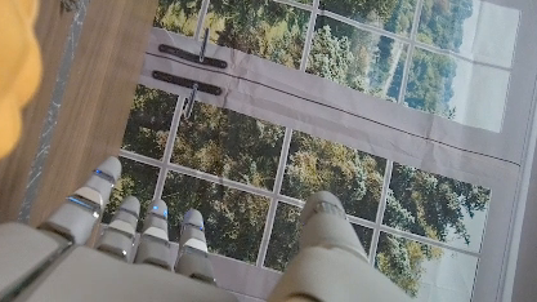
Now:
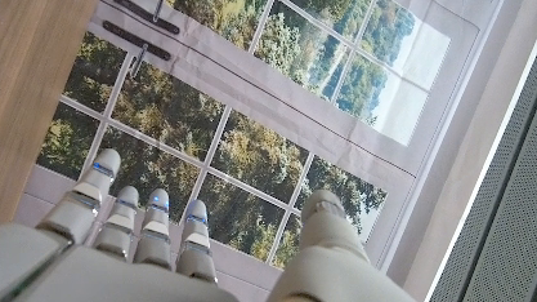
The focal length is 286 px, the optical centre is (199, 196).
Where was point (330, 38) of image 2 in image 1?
[383, 38]
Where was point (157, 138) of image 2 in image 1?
[220, 175]
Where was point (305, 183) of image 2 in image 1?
[390, 195]
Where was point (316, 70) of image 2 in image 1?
[375, 73]
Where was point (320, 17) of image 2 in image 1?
[367, 21]
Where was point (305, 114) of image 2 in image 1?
[373, 120]
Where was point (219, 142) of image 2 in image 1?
[286, 167]
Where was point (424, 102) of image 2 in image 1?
[507, 82]
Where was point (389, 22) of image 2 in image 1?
[444, 9]
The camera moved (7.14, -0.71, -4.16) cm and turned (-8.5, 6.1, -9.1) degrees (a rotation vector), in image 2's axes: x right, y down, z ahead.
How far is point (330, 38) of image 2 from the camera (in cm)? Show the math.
Match in image 1: (383, 38)
Lens distortion: small, but non-square pixels can throw off triangulation
Estimated depth ≈ 57.2 cm
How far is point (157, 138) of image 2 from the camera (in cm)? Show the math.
Match in image 1: (220, 175)
Lens distortion: small
Without the rotation = (220, 175) rotated by (8.5, -6.1, 9.1) degrees = (196, 133)
Parallax in x = 196 - 157 = 39 px
Pixels from centre = 196 - 199 = -3 px
Depth = (focal length * move right - pixels from centre * move ahead) / parallax = (286 * 7.14 - (-3) * (-4.16)) / 39 = (2042.04 - 12.48) / 39 = 2029.56 / 39 = 52.0 cm
